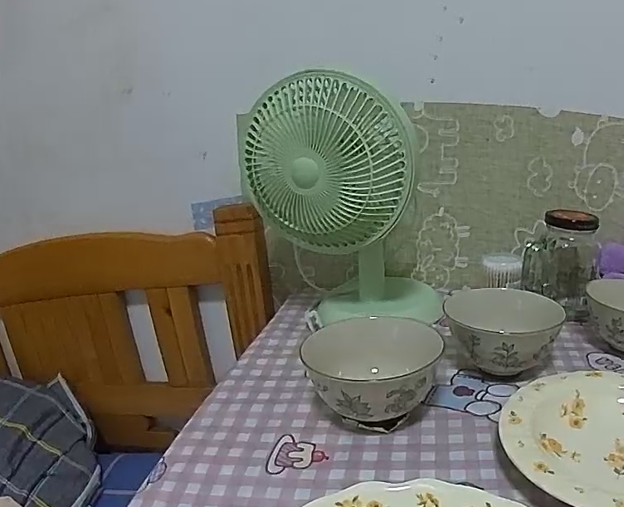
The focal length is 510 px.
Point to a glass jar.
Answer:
(561,254)

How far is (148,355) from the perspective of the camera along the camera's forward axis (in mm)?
950

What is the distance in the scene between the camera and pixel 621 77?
60.6 centimetres

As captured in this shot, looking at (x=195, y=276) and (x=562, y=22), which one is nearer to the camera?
(x=562, y=22)

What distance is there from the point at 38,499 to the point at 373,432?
2.207 ft

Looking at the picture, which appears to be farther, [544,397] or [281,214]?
[281,214]

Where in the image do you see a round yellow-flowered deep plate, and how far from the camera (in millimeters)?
(619, 445), 351 millimeters

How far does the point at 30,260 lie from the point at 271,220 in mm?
629

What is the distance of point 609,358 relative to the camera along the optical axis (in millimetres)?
504

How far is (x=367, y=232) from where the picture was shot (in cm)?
57.3

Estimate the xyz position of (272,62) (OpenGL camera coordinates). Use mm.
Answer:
(-74, 294, -747)

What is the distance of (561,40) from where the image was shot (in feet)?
2.04

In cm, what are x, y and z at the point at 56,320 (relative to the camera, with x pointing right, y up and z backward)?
(-54.1, -9.7, -97.7)

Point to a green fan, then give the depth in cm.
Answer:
[329, 175], 53.9 cm

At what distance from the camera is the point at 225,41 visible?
756 millimetres

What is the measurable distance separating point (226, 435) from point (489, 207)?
487 millimetres

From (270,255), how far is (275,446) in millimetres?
441

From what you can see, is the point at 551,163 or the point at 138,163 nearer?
the point at 551,163

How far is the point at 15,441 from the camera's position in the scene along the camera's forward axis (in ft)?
2.63

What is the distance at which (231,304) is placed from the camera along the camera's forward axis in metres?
0.83
